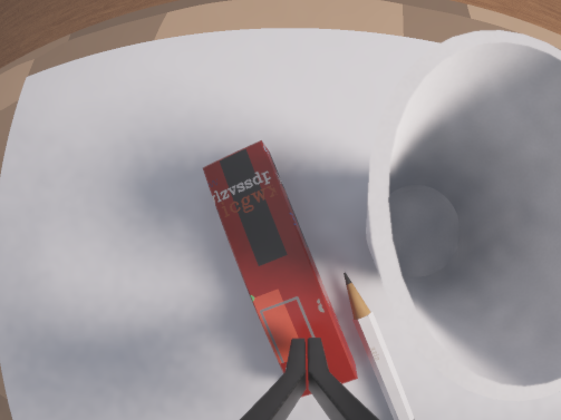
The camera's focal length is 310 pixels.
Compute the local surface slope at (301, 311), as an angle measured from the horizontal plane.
About 0°.

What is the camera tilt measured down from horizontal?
About 78°.

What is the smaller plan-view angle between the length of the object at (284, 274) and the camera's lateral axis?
About 68°.

